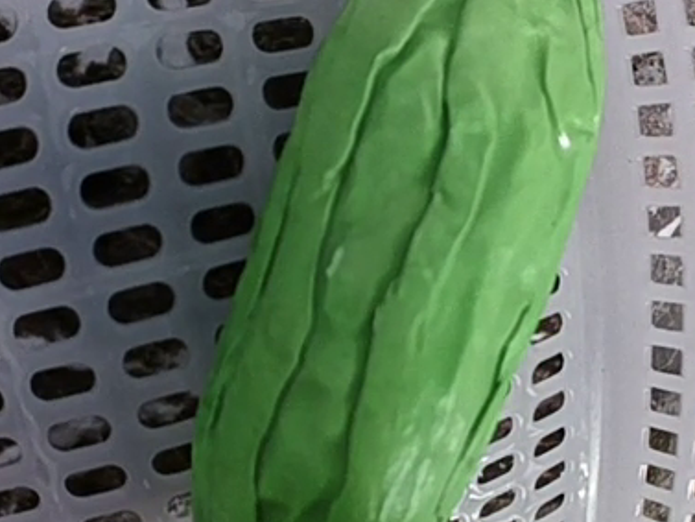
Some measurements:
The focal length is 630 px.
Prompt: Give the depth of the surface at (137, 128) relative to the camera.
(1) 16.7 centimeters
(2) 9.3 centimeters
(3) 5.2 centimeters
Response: 2

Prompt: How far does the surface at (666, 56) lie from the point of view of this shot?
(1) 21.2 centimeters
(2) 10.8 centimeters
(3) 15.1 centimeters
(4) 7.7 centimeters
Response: 2

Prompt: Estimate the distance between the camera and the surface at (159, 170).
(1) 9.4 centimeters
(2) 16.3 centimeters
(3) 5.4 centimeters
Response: 1

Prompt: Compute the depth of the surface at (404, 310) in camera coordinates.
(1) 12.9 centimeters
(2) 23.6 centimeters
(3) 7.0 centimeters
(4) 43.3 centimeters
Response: 3

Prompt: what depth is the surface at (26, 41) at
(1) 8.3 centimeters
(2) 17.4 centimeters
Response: 1

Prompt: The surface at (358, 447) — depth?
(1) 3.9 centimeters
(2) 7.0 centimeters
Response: 2

